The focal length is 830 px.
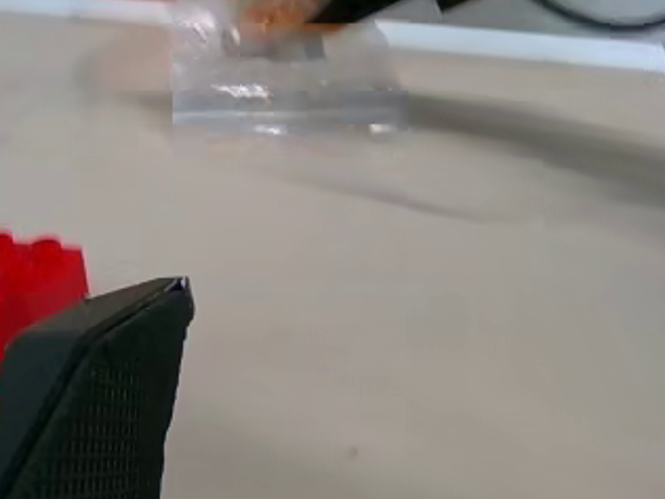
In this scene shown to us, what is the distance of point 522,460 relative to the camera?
0.230m

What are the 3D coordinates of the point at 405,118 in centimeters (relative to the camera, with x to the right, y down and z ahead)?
(4.3, -7.6, 48.5)

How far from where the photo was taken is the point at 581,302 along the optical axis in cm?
30.9

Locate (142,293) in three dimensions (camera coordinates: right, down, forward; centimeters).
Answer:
(-2.1, 0.5, 9.4)

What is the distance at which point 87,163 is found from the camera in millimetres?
420

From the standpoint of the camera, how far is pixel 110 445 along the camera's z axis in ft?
0.254

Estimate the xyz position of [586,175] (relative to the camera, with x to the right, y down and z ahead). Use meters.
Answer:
(0.131, -0.038, 0.420)

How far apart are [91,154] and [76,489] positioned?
38.0 centimetres

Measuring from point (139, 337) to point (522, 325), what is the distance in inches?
8.89

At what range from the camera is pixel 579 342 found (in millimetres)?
285

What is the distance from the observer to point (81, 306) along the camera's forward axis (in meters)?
0.092

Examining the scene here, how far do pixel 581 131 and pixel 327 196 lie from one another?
7.11 inches

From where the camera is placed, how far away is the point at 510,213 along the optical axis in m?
0.376

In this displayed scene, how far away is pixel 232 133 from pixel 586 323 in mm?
234

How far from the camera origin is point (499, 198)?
39.0 cm

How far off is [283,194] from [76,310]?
0.301 m

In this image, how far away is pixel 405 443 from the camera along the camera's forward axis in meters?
0.236

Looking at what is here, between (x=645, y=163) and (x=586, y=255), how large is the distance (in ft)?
0.410
